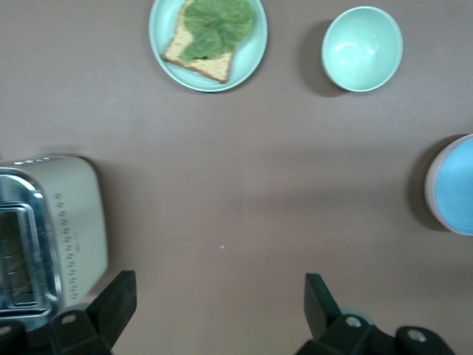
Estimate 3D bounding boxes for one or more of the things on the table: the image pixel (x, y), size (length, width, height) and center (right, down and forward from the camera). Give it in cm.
- mint green bowl: [362, 48], [13.3, 12.6, 5.1], [21.3, -21.9, 49.9] cm

